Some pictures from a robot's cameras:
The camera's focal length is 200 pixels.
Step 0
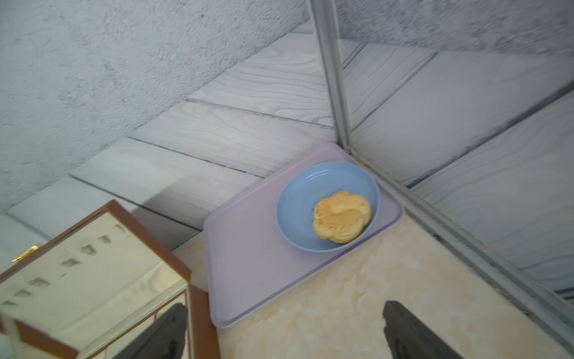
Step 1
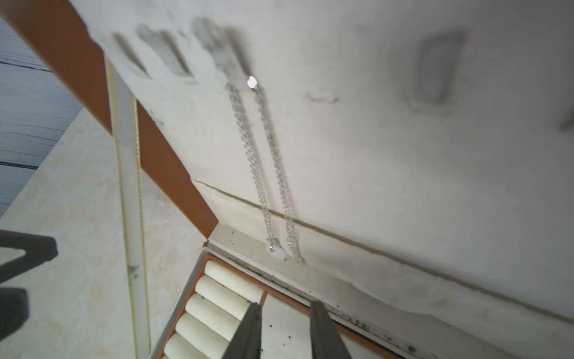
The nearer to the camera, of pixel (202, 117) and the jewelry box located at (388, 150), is the jewelry box located at (388, 150).
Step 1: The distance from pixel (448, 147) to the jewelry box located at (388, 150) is 1.3 centimeters.
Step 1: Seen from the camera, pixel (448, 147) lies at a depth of 4.8 centimeters.
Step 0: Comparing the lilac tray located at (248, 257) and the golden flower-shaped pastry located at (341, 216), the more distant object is the lilac tray.
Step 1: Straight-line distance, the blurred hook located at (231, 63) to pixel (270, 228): 8.9 centimeters.
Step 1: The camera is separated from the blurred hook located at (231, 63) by 6.0 centimeters.
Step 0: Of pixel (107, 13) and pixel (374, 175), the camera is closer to pixel (107, 13).
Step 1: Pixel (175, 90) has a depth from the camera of 7.7 centimeters.
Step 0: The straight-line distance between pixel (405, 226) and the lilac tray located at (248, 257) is 28.4 centimeters.
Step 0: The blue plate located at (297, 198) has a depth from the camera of 42.7 centimeters.
